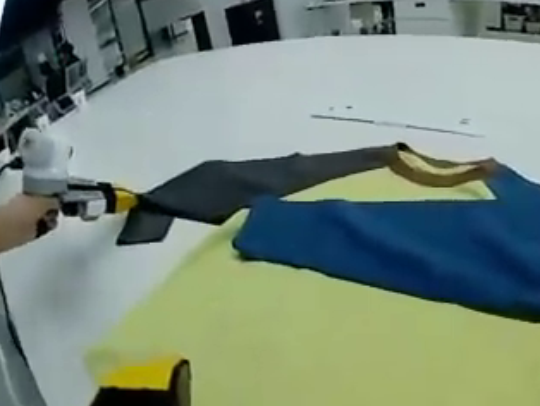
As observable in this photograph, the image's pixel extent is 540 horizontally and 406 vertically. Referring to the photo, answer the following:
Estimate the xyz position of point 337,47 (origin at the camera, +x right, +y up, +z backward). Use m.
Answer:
(0.184, 0.474, -1.022)

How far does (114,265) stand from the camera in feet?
1.404

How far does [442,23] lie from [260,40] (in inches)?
56.03

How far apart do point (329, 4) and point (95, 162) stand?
227.8 centimetres

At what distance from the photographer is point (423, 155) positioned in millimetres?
420

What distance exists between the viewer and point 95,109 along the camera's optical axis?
136.7 cm

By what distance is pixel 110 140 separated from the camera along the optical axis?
0.884 m

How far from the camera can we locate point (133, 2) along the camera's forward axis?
18.083 ft

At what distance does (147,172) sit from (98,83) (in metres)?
5.999

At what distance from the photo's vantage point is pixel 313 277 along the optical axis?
0.313m

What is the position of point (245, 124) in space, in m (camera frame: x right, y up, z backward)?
(-0.050, 0.142, -0.663)

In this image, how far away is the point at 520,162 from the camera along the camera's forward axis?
0.350 metres

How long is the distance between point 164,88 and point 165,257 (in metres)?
0.939

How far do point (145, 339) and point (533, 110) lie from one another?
602 millimetres

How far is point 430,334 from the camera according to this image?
0.230 meters

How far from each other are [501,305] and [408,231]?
0.115 m

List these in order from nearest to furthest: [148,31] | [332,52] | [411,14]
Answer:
1. [332,52]
2. [411,14]
3. [148,31]

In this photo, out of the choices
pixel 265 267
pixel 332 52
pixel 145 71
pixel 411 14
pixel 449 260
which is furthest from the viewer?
pixel 411 14

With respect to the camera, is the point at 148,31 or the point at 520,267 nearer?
the point at 520,267

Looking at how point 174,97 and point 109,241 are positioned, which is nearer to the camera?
point 109,241

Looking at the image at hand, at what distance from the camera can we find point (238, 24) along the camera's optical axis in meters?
2.756

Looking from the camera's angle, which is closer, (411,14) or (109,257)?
(109,257)

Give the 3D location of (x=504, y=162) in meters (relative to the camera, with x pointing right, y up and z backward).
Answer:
(0.272, 0.049, -0.359)
